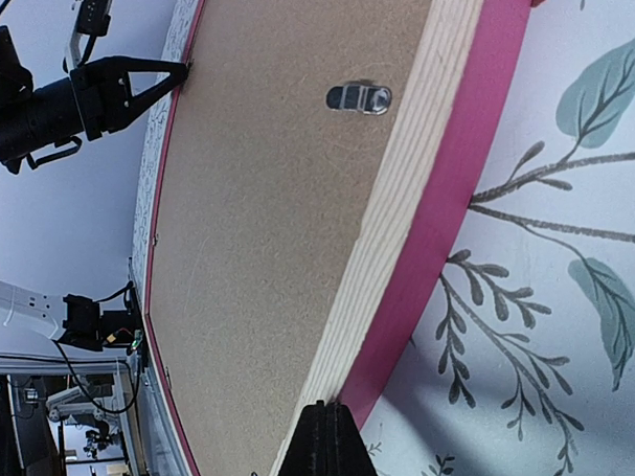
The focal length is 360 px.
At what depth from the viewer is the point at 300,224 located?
0.12 metres

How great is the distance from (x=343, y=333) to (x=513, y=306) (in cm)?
4.3

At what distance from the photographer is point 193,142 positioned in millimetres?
248

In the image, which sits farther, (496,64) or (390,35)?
(390,35)

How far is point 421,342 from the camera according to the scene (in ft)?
0.30

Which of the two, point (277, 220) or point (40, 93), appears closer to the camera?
point (277, 220)

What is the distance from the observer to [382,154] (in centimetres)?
8.9

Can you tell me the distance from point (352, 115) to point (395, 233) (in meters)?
0.04

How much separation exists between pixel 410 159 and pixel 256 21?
15.0cm

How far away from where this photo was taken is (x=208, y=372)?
0.656 ft

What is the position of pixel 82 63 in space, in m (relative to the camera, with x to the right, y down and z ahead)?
(-0.211, -0.155, 0.245)

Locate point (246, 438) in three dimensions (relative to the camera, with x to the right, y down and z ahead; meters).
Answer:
(-0.036, 0.100, 0.157)

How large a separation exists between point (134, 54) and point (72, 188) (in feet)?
1.00

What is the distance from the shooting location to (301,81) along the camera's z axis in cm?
12.6

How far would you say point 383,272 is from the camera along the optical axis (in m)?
0.08

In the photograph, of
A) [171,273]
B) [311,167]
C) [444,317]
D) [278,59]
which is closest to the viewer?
[444,317]

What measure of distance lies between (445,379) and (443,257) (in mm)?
32

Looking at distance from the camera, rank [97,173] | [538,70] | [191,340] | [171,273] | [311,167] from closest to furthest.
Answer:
1. [538,70]
2. [311,167]
3. [191,340]
4. [171,273]
5. [97,173]

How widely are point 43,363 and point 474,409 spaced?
3.301ft

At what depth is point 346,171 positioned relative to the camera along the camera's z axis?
0.332 ft

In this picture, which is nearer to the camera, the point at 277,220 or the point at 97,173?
the point at 277,220

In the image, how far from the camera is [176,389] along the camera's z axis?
0.931 ft

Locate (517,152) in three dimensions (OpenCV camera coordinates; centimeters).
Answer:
(4.4, -1.9, 6.9)
